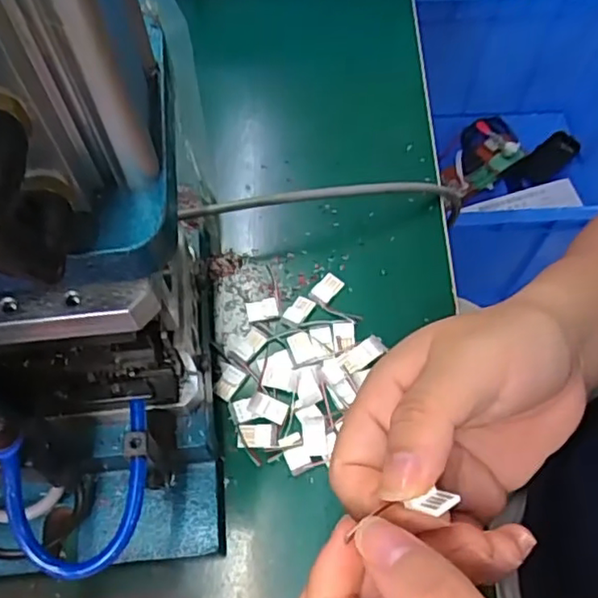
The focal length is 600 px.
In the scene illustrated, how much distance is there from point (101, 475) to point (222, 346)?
9.2 cm

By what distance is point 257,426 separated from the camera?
1.011ft

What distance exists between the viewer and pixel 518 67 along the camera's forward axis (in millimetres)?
945

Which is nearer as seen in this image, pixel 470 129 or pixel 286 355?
pixel 286 355

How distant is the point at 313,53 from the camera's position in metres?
0.474

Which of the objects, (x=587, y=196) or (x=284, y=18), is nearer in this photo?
(x=284, y=18)

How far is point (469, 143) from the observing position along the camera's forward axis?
3.353ft

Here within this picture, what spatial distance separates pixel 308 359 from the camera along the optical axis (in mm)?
326

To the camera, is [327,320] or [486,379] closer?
[486,379]

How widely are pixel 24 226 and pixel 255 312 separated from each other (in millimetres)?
212

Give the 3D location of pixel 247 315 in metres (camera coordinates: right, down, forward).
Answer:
(-0.030, 0.010, 0.342)

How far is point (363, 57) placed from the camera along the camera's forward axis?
17.95 inches

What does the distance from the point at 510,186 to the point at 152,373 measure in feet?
2.729

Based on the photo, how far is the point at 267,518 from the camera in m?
0.291

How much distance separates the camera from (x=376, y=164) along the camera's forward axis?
39.0 cm

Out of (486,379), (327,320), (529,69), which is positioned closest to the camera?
(486,379)

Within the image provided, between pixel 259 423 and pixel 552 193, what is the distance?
797 millimetres

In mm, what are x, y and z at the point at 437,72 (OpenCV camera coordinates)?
(212, -346, 960)

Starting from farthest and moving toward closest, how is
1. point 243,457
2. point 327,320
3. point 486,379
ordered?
point 327,320 > point 243,457 > point 486,379

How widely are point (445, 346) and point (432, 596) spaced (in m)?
0.092

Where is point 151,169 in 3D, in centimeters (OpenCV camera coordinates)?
(-4.0, -3.5, 16.6)

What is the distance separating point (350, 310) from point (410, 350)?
10.5 cm

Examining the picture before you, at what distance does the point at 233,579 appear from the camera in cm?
27.7
